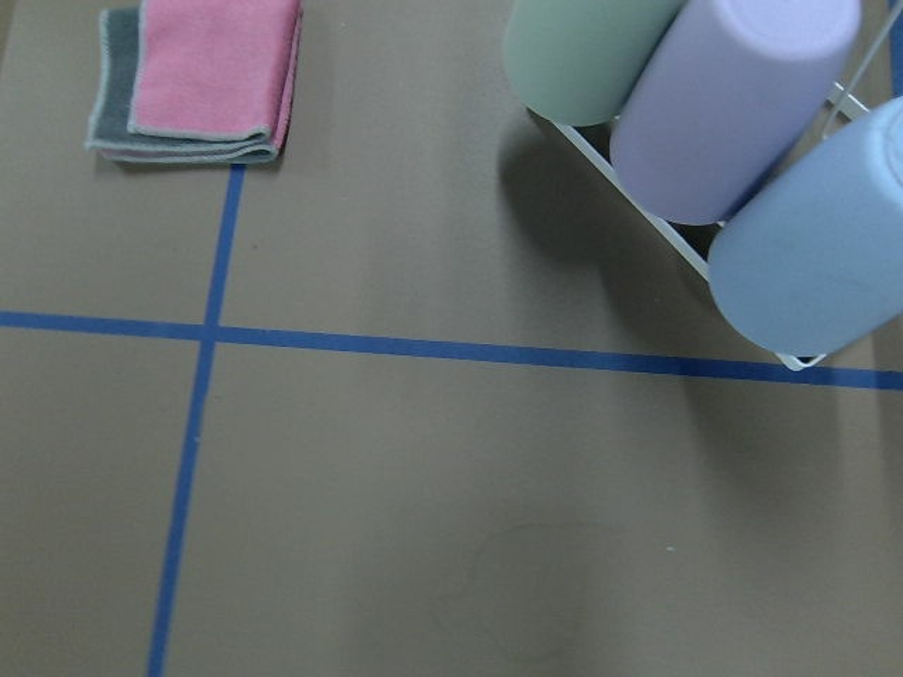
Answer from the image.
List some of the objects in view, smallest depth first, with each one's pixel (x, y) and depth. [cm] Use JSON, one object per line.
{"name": "purple plastic cup", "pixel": [731, 86], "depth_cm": 24.5}
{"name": "green plastic cup", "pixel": [570, 62], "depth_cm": 30.4}
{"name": "white cup rack", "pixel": [841, 99], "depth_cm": 33.7}
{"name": "gray cloth", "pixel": [107, 133], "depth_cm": 43.1}
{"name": "pink cloth", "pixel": [209, 69], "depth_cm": 43.1}

